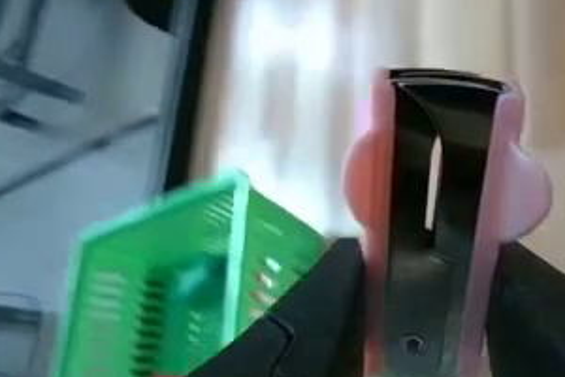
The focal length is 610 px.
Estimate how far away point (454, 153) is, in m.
0.091
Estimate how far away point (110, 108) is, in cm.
289.9
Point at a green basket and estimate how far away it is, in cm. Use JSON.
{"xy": [183, 270], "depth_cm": 34.0}
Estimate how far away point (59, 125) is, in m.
3.285
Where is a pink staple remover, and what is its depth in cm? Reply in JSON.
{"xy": [451, 108], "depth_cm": 8.9}
